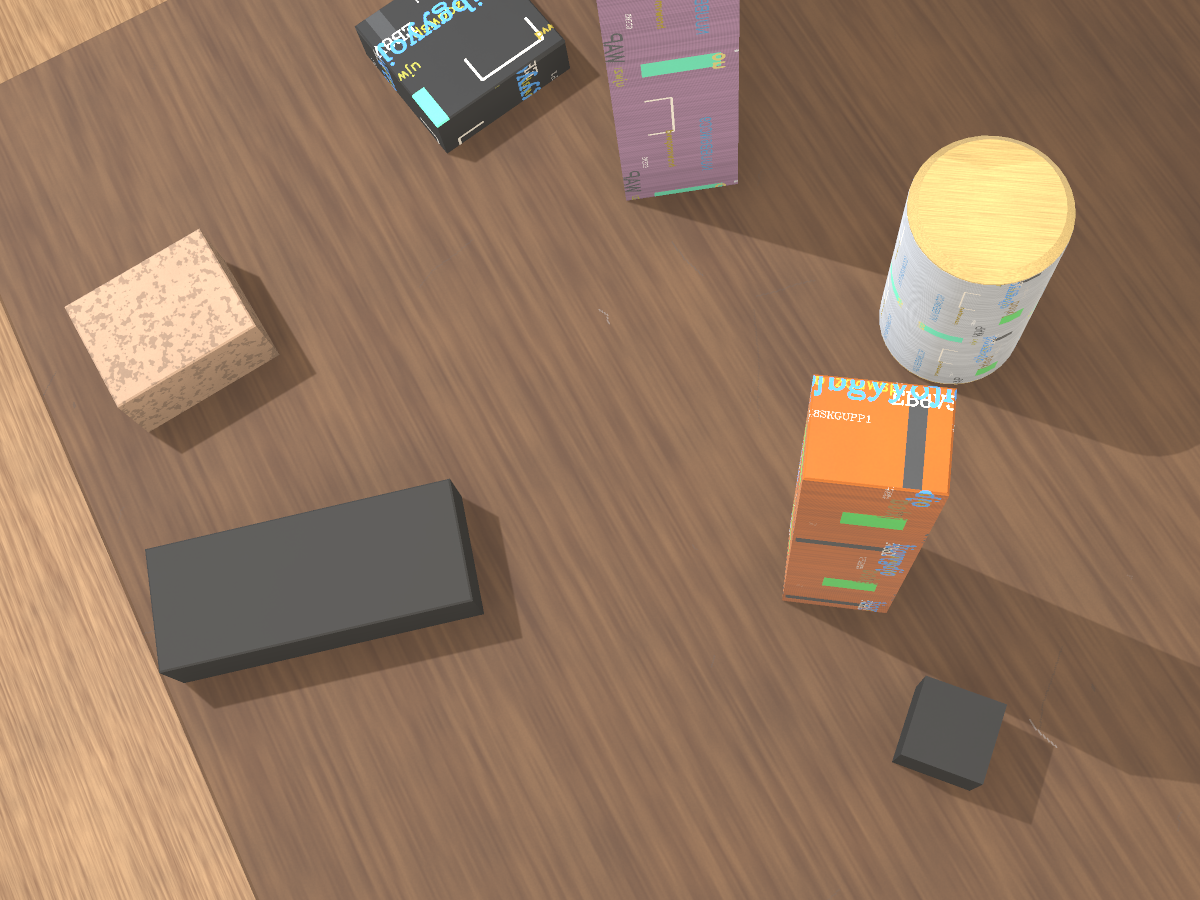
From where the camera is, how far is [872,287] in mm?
691

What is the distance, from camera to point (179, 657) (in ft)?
2.075

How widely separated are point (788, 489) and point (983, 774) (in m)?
0.156

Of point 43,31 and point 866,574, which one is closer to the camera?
point 866,574

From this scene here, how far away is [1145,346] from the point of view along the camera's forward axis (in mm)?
670

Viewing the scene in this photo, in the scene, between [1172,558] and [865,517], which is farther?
[1172,558]

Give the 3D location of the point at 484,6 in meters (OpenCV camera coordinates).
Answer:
(-0.059, -0.226, 0.727)

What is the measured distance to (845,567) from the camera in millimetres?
570

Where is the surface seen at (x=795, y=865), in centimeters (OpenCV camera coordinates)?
(8.4, 17.9, 61.4)

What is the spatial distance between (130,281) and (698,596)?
310 mm

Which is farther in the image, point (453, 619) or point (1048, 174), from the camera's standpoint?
point (453, 619)

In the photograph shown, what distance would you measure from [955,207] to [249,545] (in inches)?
13.40

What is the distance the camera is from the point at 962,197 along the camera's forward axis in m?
0.568

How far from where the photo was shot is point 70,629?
1404 millimetres

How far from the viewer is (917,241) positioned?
56.9 cm

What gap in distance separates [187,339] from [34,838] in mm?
862

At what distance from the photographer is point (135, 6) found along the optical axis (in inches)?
63.80
